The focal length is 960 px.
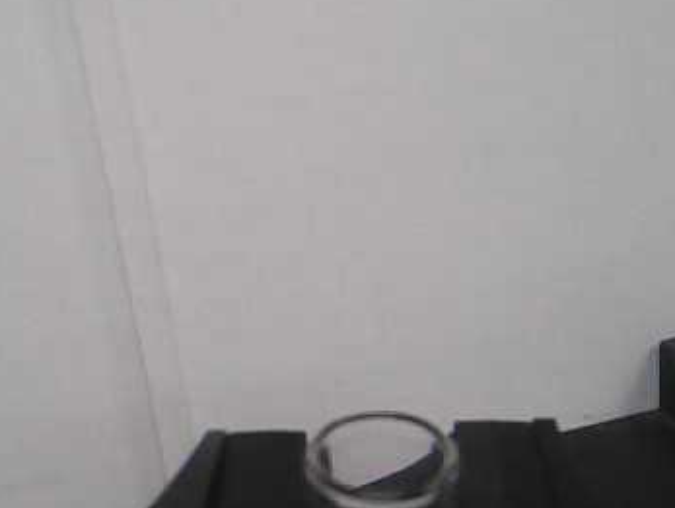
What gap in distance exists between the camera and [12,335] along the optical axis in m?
0.698

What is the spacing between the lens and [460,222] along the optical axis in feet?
2.504

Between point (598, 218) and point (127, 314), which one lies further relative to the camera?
point (598, 218)

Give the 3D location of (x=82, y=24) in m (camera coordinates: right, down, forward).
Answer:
(-0.170, -0.153, 0.651)

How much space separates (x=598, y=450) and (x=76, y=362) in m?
0.434

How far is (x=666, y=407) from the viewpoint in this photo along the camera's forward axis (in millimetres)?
848

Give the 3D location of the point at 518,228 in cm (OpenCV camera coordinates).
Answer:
(14.9, -2.1, 77.8)

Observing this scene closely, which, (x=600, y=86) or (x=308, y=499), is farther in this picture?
(x=600, y=86)

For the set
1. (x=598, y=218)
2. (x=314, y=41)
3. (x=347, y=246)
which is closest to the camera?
(x=314, y=41)

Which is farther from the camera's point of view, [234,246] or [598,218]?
[598,218]

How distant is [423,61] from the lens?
2.358ft

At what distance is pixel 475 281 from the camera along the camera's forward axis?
78.1 cm

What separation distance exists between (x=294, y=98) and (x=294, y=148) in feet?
0.122

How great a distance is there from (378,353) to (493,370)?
0.106 metres

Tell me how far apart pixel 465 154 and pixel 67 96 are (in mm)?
299

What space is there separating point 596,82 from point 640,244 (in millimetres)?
149

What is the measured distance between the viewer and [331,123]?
71.4 centimetres

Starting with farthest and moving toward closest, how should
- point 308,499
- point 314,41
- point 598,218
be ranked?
point 598,218
point 314,41
point 308,499

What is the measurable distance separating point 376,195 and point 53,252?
24.0 centimetres

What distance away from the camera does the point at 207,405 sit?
0.751 metres

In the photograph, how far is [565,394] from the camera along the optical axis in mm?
836

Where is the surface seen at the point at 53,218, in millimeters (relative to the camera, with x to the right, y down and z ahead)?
(-198, -24, 682)

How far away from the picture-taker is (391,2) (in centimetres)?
70.1
